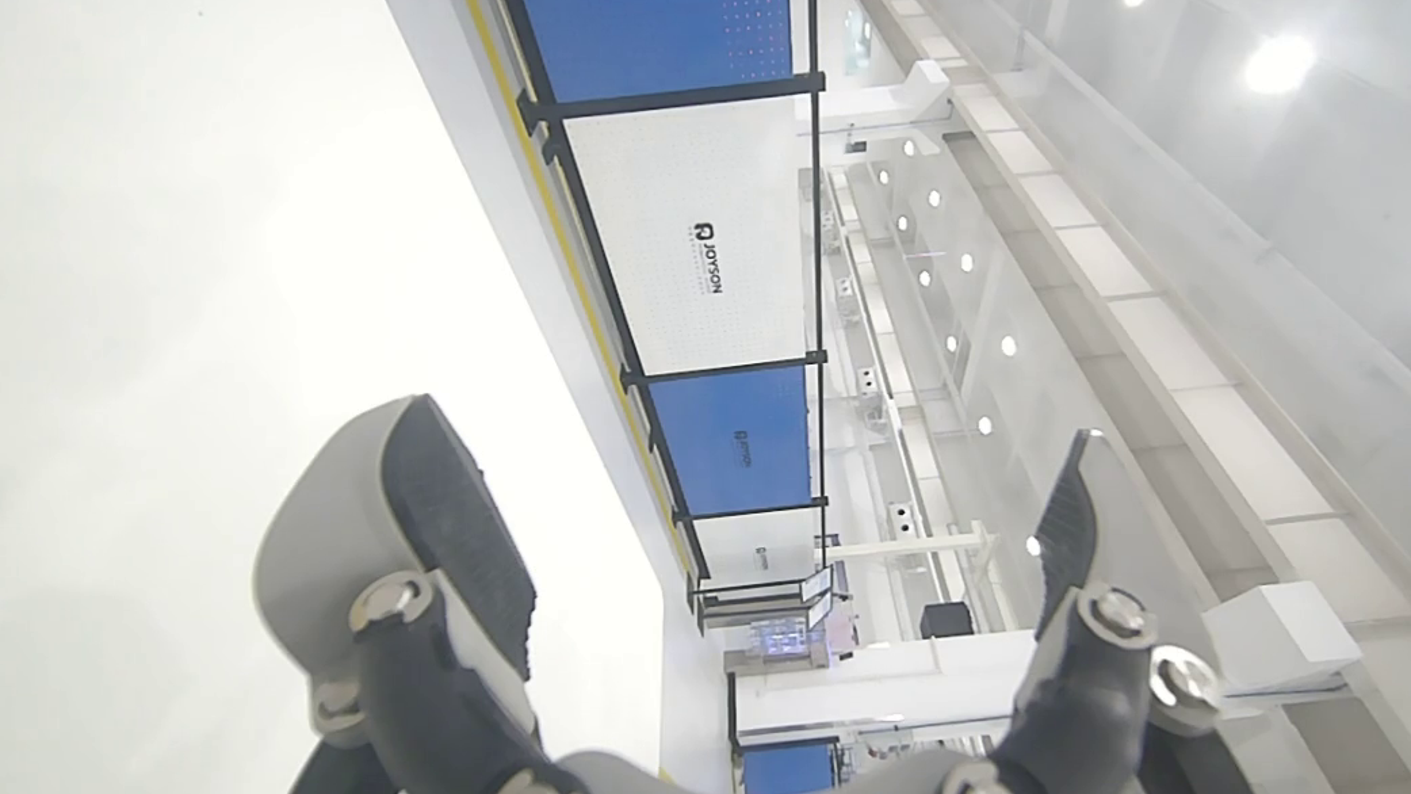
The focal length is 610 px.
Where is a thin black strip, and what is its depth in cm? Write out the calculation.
Position in the image: (795, 84)
Edges: (535, 113), (825, 81)
Apparent span = √((825 - 535)² + (113 - 81)²) = 292 px
Real span ≈ 98.9 cm
Depth = focal length × real span / apparent span = 610 × 98.9 / 292 = 206.6 cm
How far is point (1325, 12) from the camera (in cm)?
276.2
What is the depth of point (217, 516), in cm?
22.3
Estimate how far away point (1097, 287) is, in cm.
402.4
